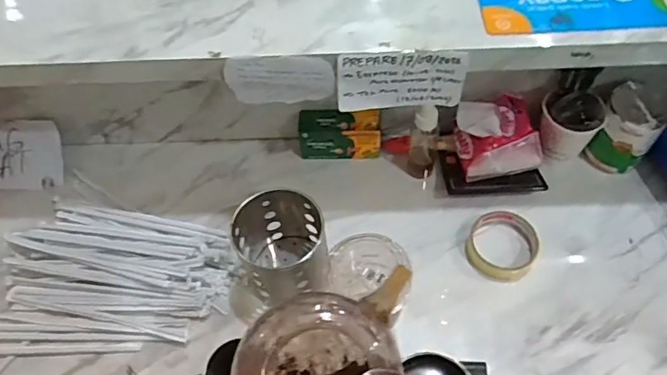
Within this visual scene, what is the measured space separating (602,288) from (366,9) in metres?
0.426

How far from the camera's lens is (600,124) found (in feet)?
2.109

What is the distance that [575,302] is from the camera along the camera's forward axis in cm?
60.2

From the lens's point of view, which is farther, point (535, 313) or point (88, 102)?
point (88, 102)

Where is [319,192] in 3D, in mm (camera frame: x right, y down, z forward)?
(-19, 7, 689)

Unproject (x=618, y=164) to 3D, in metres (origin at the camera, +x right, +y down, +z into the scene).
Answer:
(0.379, -0.031, 0.677)

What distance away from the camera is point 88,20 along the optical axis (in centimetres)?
55.1

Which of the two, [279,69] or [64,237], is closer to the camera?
[279,69]

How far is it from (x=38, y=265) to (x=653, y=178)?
80.8cm

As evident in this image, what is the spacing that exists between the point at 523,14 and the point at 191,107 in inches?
17.12

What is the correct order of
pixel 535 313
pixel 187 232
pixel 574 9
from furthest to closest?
pixel 187 232, pixel 535 313, pixel 574 9

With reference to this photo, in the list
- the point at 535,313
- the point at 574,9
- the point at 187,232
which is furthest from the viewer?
the point at 187,232

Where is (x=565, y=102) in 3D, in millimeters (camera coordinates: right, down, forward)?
(287, -105, 628)

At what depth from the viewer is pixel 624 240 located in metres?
0.639

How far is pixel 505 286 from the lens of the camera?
624 mm

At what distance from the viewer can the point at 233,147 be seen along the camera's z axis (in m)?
0.768

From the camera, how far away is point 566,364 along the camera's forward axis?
0.568 m

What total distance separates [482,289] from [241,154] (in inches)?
15.27

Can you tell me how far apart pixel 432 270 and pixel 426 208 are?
0.088 m

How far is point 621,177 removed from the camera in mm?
688

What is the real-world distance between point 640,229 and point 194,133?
61.9cm

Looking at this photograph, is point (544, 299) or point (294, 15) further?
point (544, 299)

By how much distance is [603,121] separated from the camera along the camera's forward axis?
0.641 m
